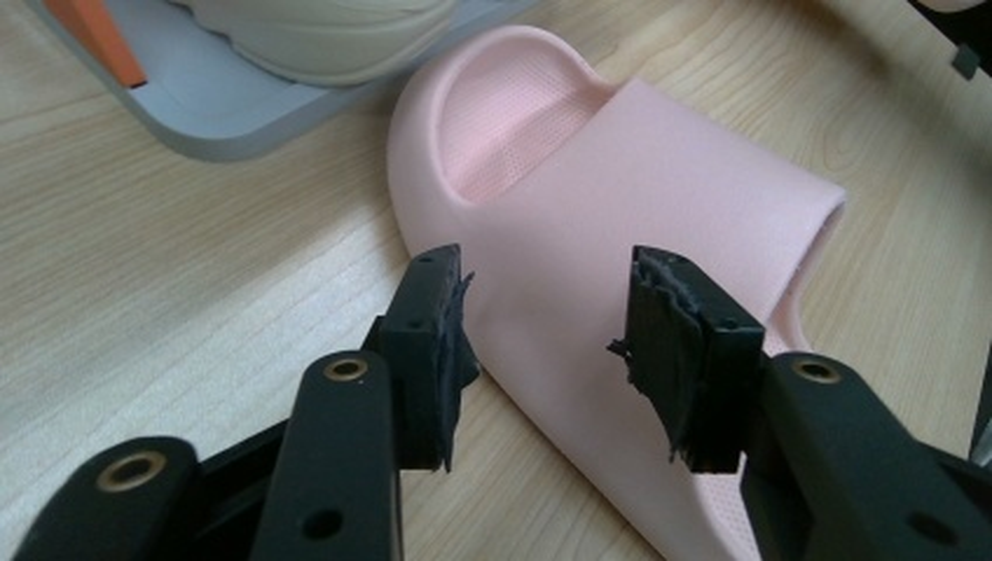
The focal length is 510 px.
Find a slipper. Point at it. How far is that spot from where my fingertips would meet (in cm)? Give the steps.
Where the fingertips would meet: at (542, 309), depth: about 11.2 cm
Slipper: at (555, 169), depth: about 13.8 cm
Forward = object depth - fingertip depth = 13.8 - 11.2 = 2.6 cm
Right of the fingertips: about 0.6 cm
Down from the fingertips: about -3.7 cm
Total distance = sqrt(forward^2 + right^2 + down^2) = sqrt(2.6^2 + 0.6^2 + (-3.7)^2) = 4.6 cm
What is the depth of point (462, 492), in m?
0.15
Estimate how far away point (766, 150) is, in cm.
14.2
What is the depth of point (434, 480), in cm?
14.9
